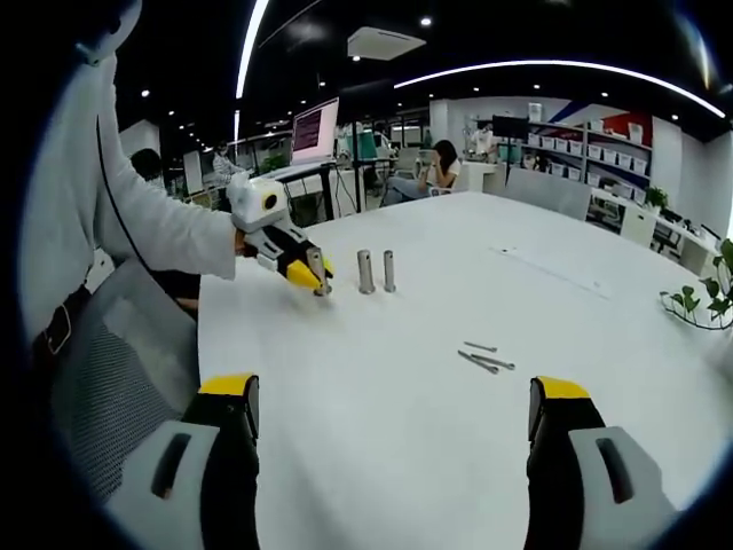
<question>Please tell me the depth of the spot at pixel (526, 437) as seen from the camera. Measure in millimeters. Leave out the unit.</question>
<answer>149</answer>
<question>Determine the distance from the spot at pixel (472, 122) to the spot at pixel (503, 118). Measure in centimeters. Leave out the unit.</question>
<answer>231.2</answer>
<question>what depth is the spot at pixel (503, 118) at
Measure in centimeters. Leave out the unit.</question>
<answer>283.6</answer>
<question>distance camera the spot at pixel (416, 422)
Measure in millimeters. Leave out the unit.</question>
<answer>183</answer>
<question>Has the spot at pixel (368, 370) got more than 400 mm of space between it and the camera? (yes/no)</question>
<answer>No.</answer>
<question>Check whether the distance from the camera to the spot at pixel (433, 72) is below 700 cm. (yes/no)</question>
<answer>Yes.</answer>
